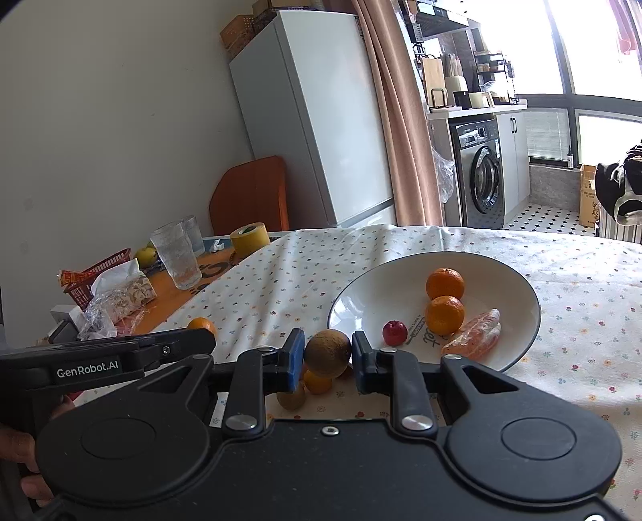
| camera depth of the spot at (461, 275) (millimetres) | 323 |
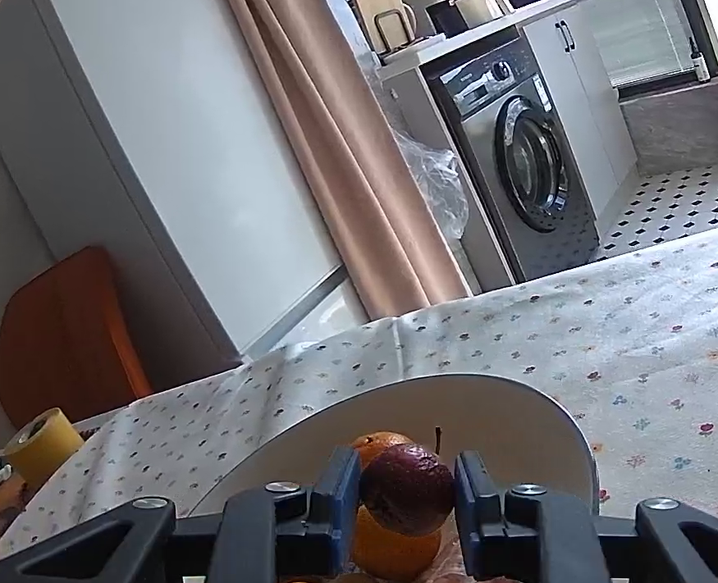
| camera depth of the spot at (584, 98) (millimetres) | 2192 |
